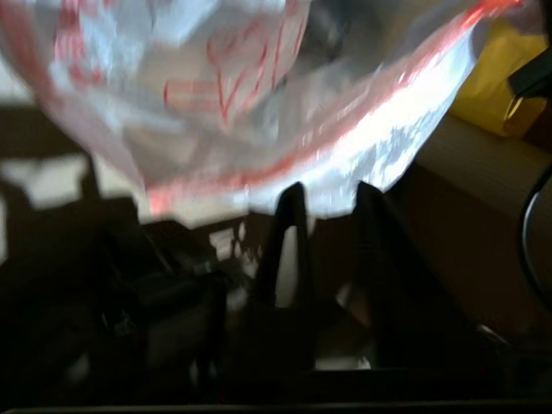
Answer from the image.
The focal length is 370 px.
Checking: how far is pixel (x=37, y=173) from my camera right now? 519 mm
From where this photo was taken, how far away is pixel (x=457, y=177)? 794 mm
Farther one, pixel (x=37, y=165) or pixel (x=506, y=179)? Pixel (x=506, y=179)
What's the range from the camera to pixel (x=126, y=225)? 647 mm
